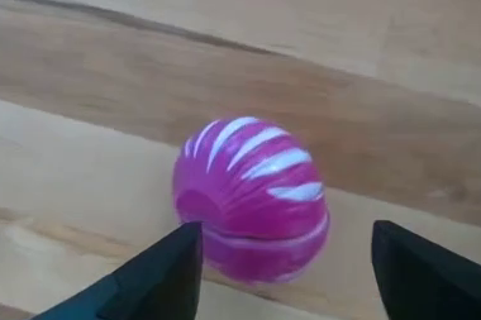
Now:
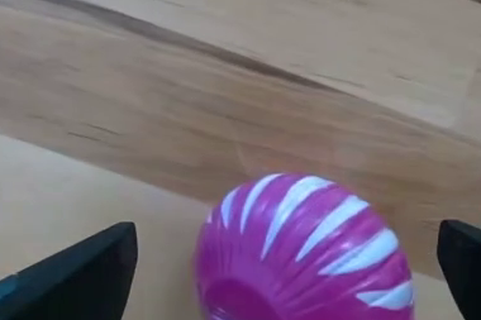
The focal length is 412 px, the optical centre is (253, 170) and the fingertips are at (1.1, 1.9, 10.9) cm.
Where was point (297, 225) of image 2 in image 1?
[228, 148]
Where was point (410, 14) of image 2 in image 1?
out of view
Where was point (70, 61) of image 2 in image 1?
[77, 50]
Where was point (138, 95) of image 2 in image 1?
[130, 71]
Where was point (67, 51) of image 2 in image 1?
[74, 43]
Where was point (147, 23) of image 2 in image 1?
[131, 16]
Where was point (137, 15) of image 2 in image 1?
[123, 11]
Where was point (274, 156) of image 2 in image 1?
[233, 109]
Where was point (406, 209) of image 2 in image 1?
[345, 142]
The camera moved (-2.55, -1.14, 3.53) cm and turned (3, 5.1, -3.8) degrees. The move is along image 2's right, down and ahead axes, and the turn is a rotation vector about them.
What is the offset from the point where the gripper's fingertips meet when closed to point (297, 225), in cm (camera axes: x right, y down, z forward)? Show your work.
In image 1: (228, 148)
Lens distortion: small
Without the rotation = (228, 148) rotated by (-3, -5.1, 3.8) degrees = (192, 167)
Parallax in x = 192 − 297 = -105 px
Pixels from centre = 192 − 253 = -61 px
Depth = (focal length × move right − pixels from centre × move ahead) ÷ parallax = (412 × (-2.55) − (-61) × 3.53) ÷ (-105) = (-1050.6 − (-215.33)) ÷ (-105) = -835.27 ÷ (-105) = 8.0 cm
Right of the camera = (x − centre x) × depth ÷ focal length = (297 − 253) × 8.0 ÷ 412 = 0.9 cm
Down from the camera = (y − centre y) × depth ÷ focal length = (225 − 170) × 8.0 ÷ 412 = 1.1 cm
Offset = (right, down, depth) − fingertips = (0.9, 1.1, 8.0) − (1.1, 1.9, 10.9) = (-0.2, -0.8, -2.9) cm
If I closed now, would that point be between the fingertips? maybe
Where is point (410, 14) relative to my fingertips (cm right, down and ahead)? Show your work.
In image 1: out of view, so can't triangulate
Depth ≈ 11.4 cm
Right of the camera = (x − centre x) × depth ÷ focal length = (410 − 253) × 11.4 ÷ 412 = 4.3 cm
Down from the camera = (y − centre y) × depth ÷ focal length = (14 − 170) × 11.4 ÷ 412 = -4.3 cm
Offset = (right, down, depth) − fingertips = (4.3, -4.3, 11.4) − (1.1, 1.9, 10.9) = (3.2, -6.2, 0.5) cm
If I closed now, would that point be between the fingertips? no
